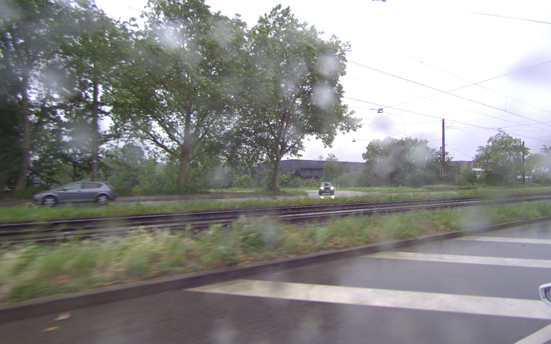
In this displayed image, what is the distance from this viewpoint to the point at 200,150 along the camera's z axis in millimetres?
29833

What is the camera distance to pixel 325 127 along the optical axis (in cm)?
3496

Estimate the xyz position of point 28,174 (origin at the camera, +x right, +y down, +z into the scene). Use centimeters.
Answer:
(-2197, 25, 2549)

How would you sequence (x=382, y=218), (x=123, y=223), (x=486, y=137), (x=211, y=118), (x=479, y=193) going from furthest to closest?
(x=486, y=137)
(x=211, y=118)
(x=479, y=193)
(x=123, y=223)
(x=382, y=218)

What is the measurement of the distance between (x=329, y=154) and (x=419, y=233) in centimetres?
6861

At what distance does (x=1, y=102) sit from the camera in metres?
19.6

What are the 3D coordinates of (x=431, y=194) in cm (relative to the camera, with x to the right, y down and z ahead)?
(1175, 162, 2134)

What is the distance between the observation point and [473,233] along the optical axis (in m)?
7.29

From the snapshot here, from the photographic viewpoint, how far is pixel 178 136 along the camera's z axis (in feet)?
107

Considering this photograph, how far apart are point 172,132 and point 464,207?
3012 centimetres

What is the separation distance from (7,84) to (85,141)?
6.83 m

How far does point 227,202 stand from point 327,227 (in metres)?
7.47

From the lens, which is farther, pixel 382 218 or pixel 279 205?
pixel 279 205

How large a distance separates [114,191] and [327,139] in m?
29.1

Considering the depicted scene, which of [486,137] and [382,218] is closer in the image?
[382,218]

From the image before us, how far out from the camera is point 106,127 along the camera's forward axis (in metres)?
29.5

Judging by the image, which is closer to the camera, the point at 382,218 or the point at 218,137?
the point at 382,218

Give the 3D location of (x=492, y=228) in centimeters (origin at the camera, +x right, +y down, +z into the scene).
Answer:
(618, 155, 807)

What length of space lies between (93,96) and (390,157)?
5637 centimetres

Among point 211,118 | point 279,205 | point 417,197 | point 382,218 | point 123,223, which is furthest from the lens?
point 211,118

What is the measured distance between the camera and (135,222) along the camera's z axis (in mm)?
8535

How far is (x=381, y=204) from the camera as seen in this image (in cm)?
1454

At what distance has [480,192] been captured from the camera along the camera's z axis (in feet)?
83.4
